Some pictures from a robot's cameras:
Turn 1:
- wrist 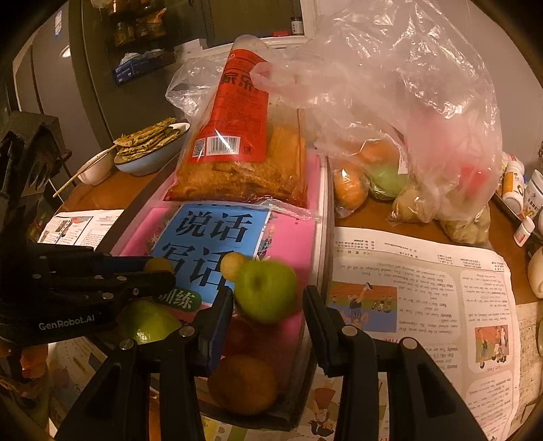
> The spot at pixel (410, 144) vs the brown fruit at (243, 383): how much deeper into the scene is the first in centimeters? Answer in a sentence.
From the viewpoint, the spot at pixel (410, 144) is farther than the brown fruit at (243, 383) by approximately 7.0 centimetres.
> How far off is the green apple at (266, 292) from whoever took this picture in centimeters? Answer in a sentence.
From the lens, the green apple at (266, 292) is about 12.3 centimetres away.
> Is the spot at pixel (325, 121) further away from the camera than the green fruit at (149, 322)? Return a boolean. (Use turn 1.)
true
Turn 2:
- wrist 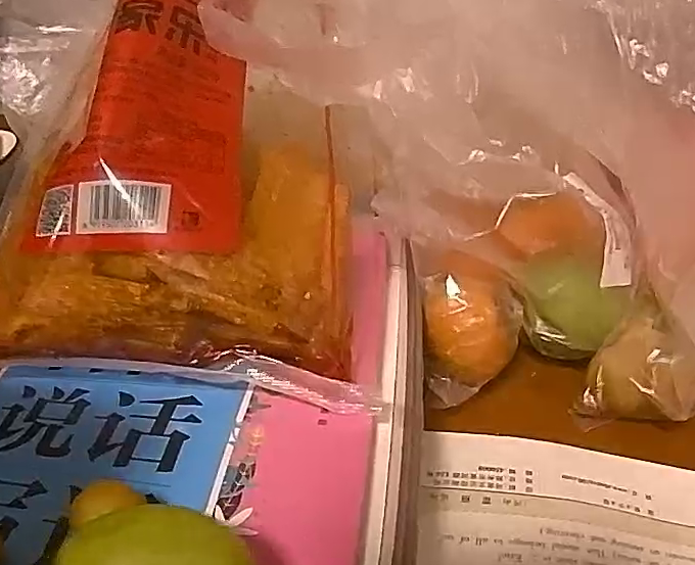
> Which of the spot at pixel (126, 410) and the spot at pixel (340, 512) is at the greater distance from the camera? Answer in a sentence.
Comparing the spot at pixel (126, 410) with the spot at pixel (340, 512), the object at greater depth is the spot at pixel (126, 410).
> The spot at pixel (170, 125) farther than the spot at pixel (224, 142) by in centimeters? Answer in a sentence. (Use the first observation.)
Along the optical axis, the spot at pixel (170, 125) is offset behind the spot at pixel (224, 142) by 16.8 centimetres.
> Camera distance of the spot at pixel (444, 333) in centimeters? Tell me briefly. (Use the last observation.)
The spot at pixel (444, 333) sits 23.6 centimetres from the camera.
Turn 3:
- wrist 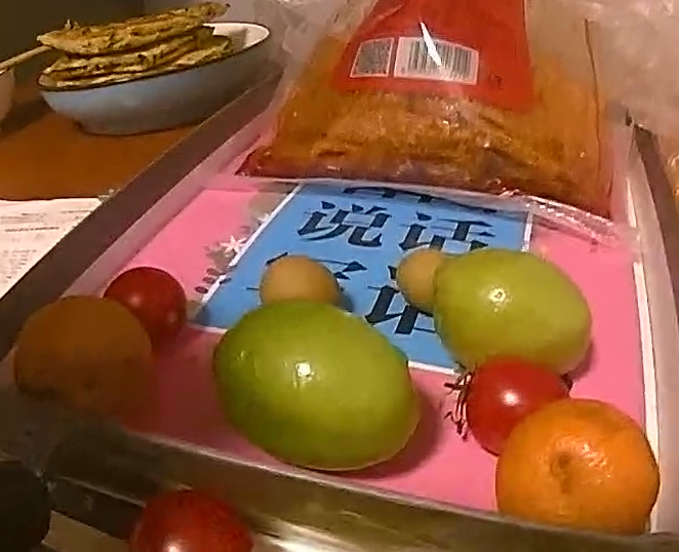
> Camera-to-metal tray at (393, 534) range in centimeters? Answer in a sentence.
Looking through the camera, the metal tray at (393, 534) is about 13.4 centimetres away.
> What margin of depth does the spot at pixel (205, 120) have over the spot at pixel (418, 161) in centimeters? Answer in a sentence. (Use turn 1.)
The depth gap between the spot at pixel (418, 161) and the farther spot at pixel (205, 120) is 6.6 centimetres.
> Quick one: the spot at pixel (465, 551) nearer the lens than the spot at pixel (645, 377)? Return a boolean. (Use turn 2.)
true
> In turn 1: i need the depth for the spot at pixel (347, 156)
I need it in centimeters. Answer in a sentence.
The spot at pixel (347, 156) is at a depth of 19.1 centimetres.
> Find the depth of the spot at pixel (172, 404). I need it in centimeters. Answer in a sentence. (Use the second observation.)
Relative to the camera, the spot at pixel (172, 404) sits at a depth of 22.7 centimetres.
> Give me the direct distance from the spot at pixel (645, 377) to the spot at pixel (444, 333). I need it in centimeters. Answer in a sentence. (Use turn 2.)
The estimated distance from the spot at pixel (444, 333) to the spot at pixel (645, 377) is 8.5 centimetres.
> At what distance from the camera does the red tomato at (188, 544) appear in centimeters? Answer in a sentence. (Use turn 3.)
The red tomato at (188, 544) has a depth from the camera of 12.9 centimetres.
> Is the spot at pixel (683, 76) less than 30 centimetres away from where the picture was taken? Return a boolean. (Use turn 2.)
true
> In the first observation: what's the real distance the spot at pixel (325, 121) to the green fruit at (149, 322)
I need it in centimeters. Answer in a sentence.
The distance from the spot at pixel (325, 121) to the green fruit at (149, 322) is 22.7 centimetres.
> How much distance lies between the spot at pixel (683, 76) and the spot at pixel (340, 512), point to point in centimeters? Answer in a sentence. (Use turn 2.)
Measured point to point, the spot at pixel (683, 76) and the spot at pixel (340, 512) are 17.4 centimetres apart.
